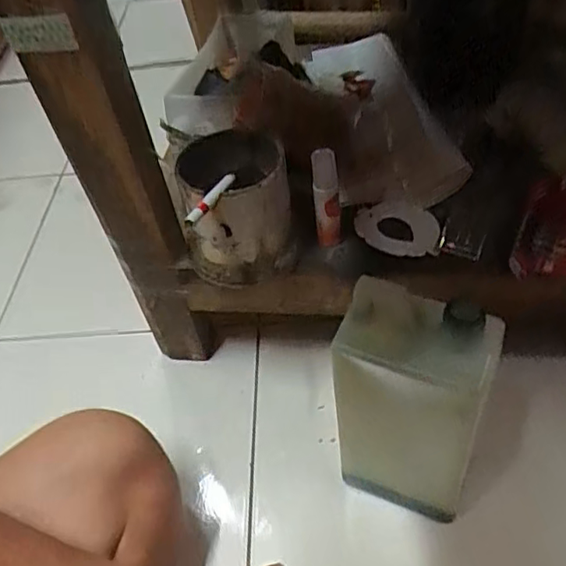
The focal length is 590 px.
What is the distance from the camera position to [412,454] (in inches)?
16.05

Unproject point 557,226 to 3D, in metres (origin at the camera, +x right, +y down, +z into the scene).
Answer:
(0.208, -0.043, 0.444)

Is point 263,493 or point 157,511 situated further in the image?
point 263,493

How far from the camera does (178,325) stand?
56.4cm

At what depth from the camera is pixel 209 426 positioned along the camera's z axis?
1.847ft

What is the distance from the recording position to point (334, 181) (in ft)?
1.506

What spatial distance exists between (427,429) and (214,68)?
1.734 ft

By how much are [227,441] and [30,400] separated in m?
0.266

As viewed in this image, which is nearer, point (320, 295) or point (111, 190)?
point (111, 190)

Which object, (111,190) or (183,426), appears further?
(183,426)

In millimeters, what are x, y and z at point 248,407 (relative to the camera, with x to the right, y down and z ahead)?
(-33, 118, 557)

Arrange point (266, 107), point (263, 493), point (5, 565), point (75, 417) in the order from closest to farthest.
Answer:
point (5, 565)
point (75, 417)
point (263, 493)
point (266, 107)

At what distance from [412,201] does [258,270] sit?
155mm

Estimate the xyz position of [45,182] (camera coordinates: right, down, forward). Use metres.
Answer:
(-0.343, -0.146, 0.848)

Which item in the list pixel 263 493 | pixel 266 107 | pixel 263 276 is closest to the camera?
pixel 263 276

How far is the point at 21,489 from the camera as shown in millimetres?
379

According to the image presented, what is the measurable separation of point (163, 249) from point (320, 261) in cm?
13.3

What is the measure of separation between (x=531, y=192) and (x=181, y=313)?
0.324m

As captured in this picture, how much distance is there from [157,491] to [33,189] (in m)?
0.588

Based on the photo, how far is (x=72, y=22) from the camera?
37.1 cm

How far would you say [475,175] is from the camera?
1.670ft

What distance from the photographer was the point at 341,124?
562 mm

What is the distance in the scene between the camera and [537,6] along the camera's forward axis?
0.599m
